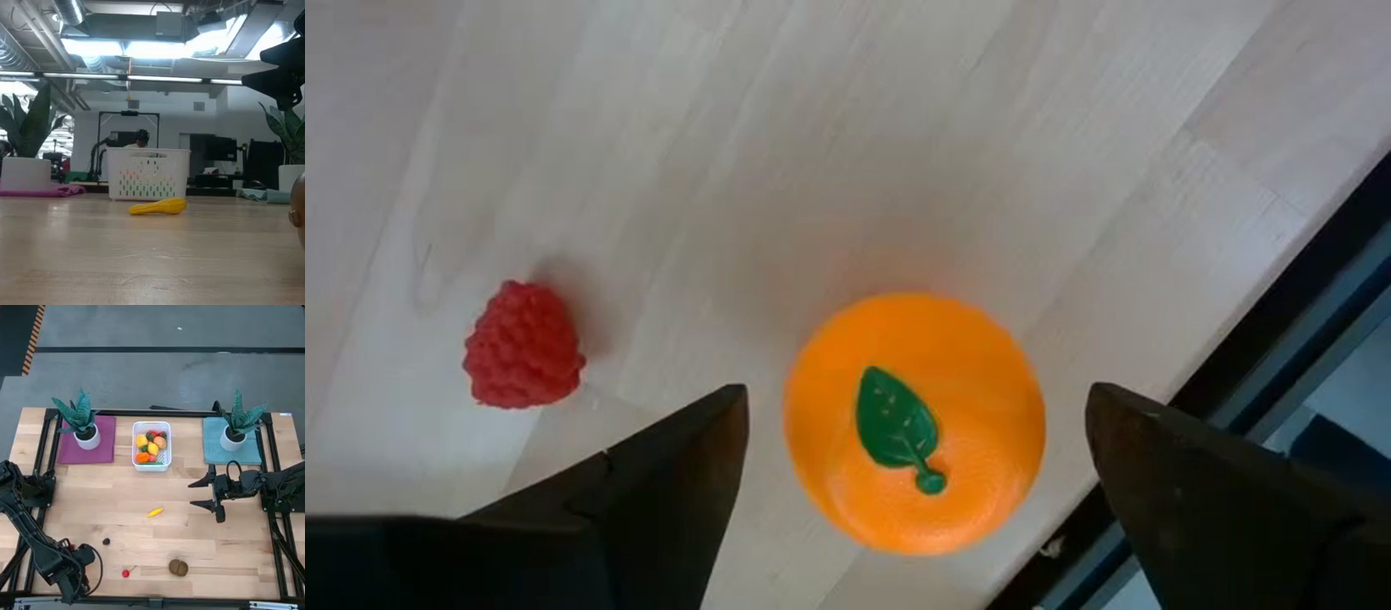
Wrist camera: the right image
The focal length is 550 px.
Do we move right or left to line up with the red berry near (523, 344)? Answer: Left.
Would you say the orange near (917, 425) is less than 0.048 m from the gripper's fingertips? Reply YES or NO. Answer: YES.
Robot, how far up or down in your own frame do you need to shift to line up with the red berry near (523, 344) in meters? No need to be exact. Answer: Up: 0.01 m.
